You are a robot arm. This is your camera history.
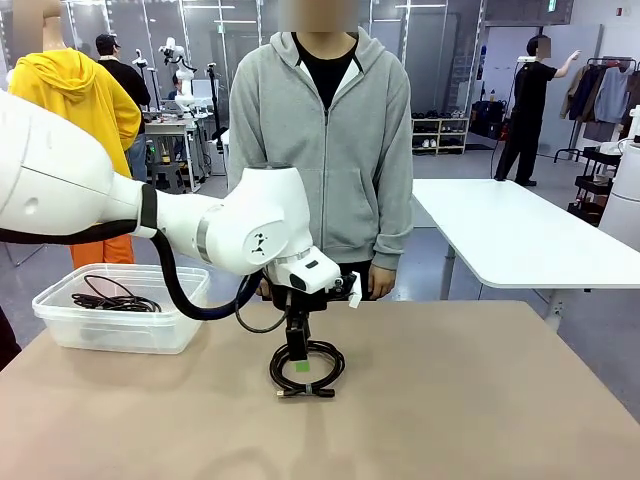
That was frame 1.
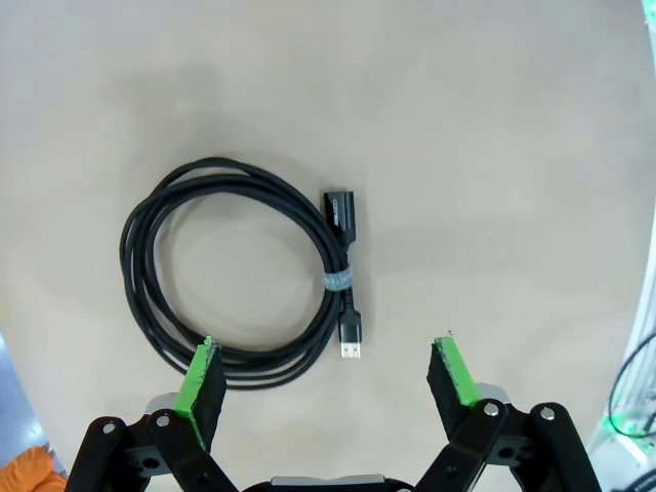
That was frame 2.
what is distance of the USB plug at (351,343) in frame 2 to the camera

23.7 centimeters.

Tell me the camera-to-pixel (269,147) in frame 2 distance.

21.5 centimeters.

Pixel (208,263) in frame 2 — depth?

23.6 centimeters.

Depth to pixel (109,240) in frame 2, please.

23.3 centimeters.

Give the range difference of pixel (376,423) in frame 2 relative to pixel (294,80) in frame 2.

6.5 centimeters.

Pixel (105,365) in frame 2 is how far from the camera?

26.3 centimeters.

